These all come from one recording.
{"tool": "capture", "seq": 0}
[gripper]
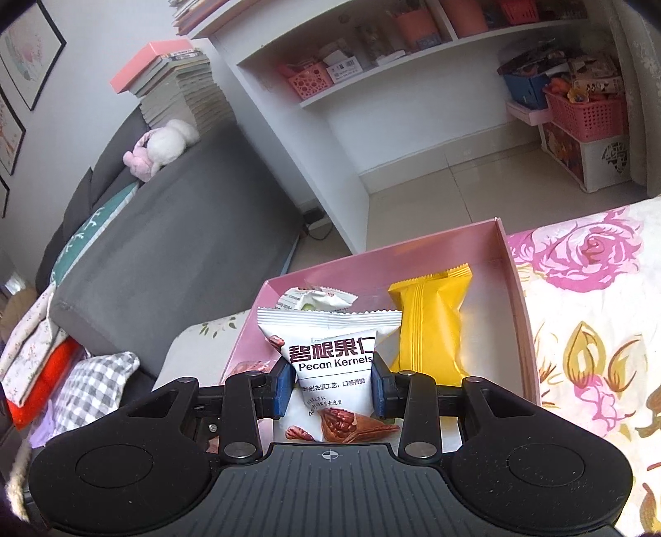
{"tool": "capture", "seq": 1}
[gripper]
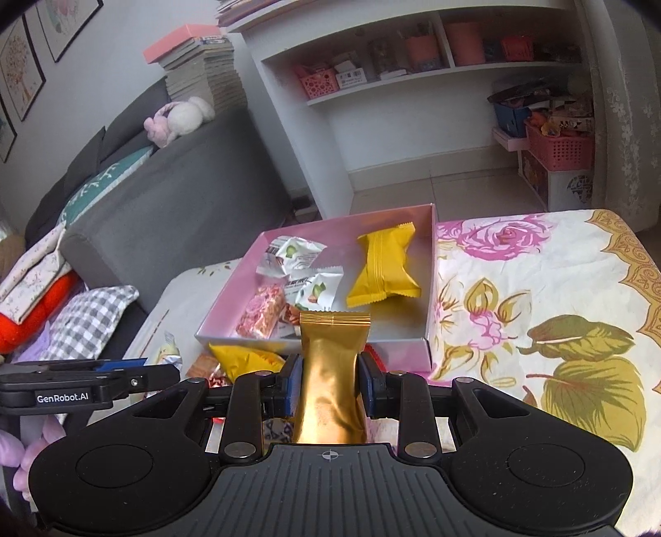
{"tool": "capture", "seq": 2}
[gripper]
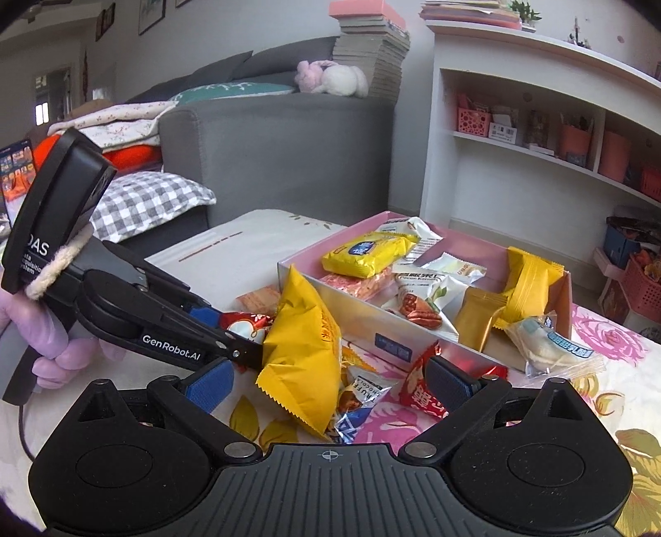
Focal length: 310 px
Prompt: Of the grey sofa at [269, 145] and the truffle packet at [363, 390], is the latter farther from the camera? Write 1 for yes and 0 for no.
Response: 0

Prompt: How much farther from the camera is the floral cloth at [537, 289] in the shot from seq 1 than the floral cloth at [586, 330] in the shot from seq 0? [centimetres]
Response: 9.3 centimeters

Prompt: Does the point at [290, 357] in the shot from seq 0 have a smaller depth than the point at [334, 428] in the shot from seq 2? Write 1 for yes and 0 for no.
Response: 1

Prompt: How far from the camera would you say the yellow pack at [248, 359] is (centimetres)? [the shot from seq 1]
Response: approximately 24.1 centimeters

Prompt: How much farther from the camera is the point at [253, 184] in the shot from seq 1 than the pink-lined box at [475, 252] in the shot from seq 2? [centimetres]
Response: 66.1 centimeters

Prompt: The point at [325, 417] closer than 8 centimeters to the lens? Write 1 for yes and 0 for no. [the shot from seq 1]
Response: 0

